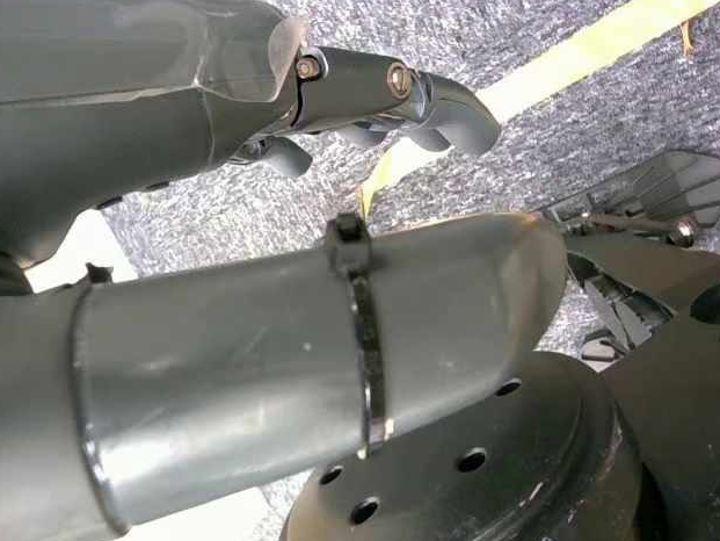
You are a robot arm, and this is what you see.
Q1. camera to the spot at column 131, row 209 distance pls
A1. Maybe 104.4 cm.

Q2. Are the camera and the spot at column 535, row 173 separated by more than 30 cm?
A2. yep

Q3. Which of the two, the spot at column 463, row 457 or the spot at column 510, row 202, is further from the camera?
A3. It's the spot at column 510, row 202.

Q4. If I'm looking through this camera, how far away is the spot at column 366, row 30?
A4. About 65.1 cm.

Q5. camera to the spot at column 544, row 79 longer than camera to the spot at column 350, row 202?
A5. nope

